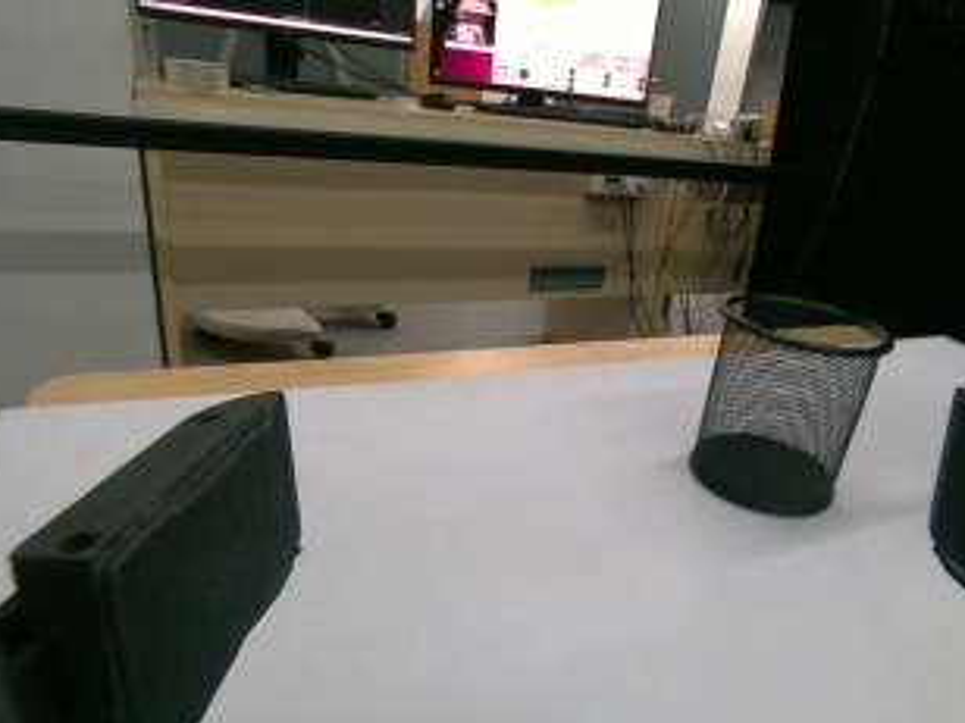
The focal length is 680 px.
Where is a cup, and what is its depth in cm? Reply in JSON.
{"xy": [800, 348], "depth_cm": 32.6}
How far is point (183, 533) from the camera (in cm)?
6.6
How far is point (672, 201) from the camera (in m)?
1.72
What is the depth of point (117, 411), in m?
0.38
